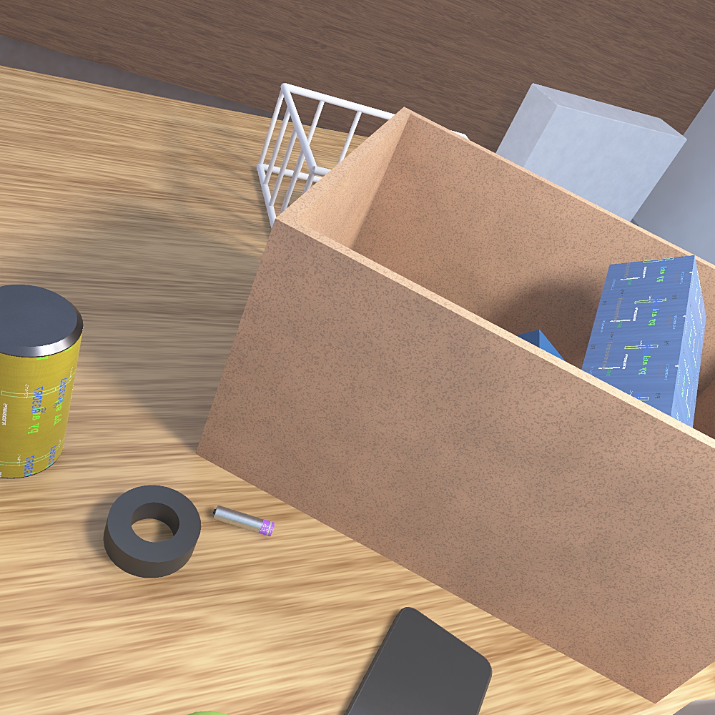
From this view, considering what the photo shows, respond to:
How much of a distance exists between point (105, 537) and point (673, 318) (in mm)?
436

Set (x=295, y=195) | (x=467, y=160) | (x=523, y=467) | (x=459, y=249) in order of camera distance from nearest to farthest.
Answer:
(x=523, y=467)
(x=467, y=160)
(x=459, y=249)
(x=295, y=195)

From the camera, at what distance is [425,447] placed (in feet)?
1.580

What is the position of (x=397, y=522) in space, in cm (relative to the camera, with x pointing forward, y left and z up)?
(52.6, -2.9, -12.2)

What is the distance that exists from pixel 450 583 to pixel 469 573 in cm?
2.0

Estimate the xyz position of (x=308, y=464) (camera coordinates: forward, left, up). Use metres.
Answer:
(0.525, 0.036, -0.079)

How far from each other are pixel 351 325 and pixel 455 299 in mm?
316

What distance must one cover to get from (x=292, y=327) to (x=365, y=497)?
144 mm

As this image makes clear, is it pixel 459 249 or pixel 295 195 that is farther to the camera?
pixel 295 195

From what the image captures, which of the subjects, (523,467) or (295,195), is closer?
(523,467)

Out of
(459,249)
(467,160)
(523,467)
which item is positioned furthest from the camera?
(459,249)

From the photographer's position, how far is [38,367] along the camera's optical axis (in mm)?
423

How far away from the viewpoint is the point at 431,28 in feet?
10.983

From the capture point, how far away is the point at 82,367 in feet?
1.907

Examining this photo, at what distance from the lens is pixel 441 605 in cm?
53.5

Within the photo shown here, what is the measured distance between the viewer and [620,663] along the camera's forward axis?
0.529 metres

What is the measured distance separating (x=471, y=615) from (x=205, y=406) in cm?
27.1

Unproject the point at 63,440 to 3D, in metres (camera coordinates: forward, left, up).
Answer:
(0.503, 0.208, -0.058)

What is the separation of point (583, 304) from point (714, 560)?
0.308m

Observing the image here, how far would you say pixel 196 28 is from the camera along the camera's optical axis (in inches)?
124.59

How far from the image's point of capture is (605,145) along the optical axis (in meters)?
3.367

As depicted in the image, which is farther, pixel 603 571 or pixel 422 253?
pixel 422 253

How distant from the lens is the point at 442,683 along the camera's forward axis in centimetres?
47.8
